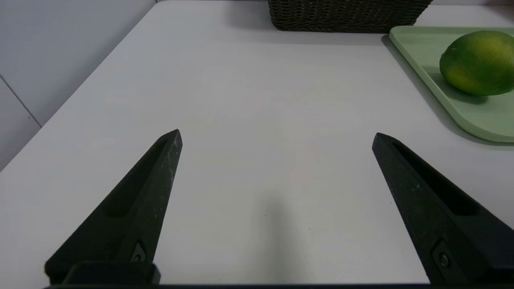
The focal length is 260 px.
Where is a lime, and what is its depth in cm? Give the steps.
Position in the image: (478, 62)
Endpoints: (476, 31), (476, 95)
Span in pixels = 95 − 31 = 64 px
Physical span ≈ 6.8 cm
Depth = focal length × physical span / span in pixels = 260 × 6.8 / 64 = 27.6 cm
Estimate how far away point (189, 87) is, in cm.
31.1
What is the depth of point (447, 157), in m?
0.23
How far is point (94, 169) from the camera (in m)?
0.22
